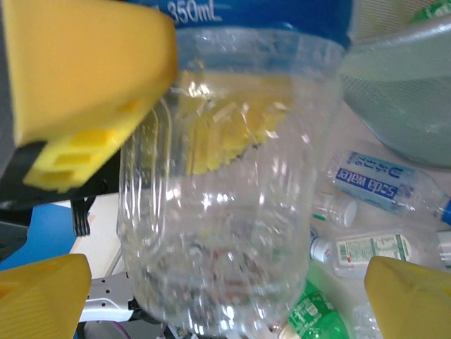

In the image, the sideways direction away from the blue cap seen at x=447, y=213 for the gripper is left.
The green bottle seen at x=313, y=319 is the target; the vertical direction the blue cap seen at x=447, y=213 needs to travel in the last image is down.
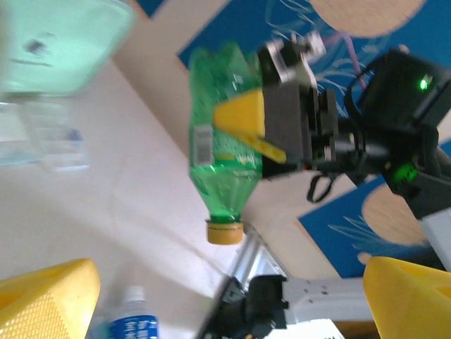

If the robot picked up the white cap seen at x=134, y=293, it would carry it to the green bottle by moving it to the right in the frame.
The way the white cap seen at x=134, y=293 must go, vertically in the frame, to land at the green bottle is up.
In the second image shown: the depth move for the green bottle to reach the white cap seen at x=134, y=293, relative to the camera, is farther
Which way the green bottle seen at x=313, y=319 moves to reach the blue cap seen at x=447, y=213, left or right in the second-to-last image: right.
